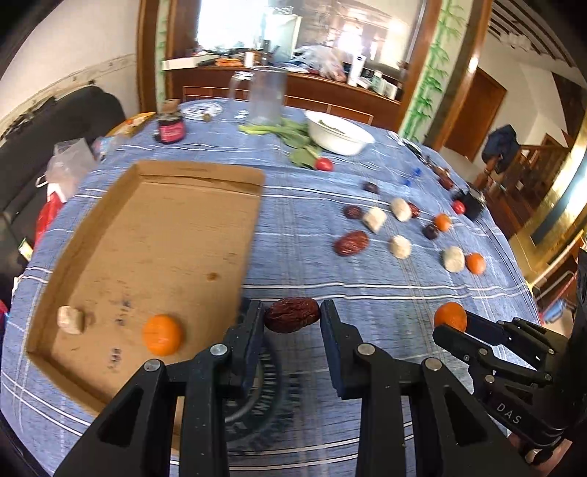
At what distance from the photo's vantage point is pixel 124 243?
212 millimetres

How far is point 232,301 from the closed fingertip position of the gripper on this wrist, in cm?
8.9

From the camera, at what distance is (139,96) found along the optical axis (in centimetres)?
93.8

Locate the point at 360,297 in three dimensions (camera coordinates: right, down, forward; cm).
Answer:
(7.2, 5.3, 22.7)

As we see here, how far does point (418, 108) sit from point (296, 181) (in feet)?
3.456

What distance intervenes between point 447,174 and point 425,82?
0.738m

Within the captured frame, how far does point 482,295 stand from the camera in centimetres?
25.6

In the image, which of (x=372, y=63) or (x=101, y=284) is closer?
(x=101, y=284)

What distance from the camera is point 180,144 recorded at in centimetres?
36.9

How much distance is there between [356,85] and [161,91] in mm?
1190

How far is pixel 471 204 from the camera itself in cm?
36.9

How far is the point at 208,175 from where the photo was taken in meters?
0.279

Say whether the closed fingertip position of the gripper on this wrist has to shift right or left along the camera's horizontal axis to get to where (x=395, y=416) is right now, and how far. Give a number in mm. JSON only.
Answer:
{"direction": "right", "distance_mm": 29}

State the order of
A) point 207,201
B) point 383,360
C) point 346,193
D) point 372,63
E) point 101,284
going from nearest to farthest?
point 383,360 → point 101,284 → point 207,201 → point 346,193 → point 372,63

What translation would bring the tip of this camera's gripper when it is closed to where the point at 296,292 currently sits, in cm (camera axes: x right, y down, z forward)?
(0.4, 1.0, 8.8)

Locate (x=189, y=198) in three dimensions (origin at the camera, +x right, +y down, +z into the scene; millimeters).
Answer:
(-138, -65, 275)

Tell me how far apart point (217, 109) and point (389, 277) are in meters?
0.570

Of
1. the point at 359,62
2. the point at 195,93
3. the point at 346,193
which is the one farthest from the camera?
the point at 195,93

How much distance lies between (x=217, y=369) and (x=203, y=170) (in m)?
0.269

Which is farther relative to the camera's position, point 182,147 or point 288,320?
point 182,147

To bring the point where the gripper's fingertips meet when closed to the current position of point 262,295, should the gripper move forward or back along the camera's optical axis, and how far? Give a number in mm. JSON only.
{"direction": "forward", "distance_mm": 80}

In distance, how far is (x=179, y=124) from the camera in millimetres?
355

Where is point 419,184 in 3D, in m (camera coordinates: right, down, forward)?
(0.284, -0.140, 0.431)

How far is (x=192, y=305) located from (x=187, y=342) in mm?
36

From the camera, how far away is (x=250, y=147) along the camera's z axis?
1.275 feet

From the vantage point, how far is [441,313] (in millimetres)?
148

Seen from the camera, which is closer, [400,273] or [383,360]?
[383,360]
